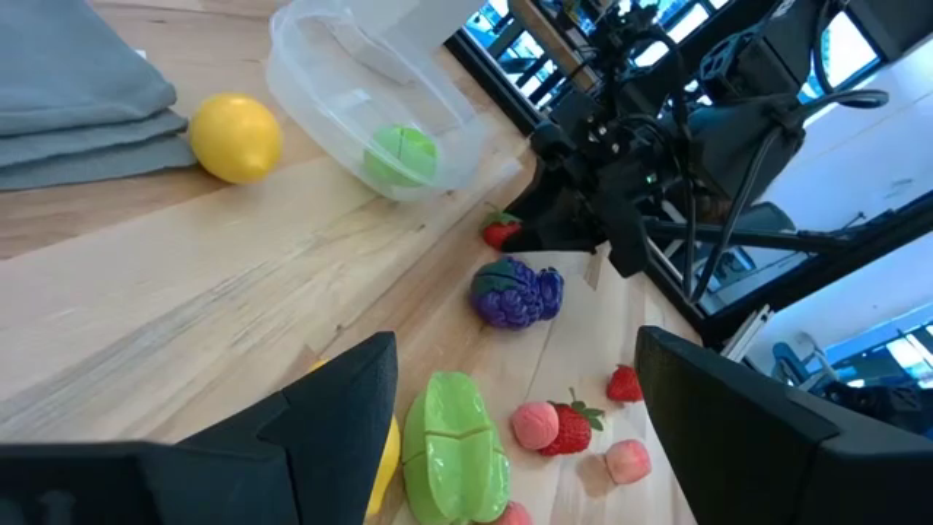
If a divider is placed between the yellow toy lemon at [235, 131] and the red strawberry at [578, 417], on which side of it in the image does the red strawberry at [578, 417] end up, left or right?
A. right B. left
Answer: A
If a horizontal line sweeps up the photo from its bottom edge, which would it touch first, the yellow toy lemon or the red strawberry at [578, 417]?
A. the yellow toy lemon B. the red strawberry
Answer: B
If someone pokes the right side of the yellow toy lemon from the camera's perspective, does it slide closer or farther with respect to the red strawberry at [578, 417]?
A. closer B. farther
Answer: B
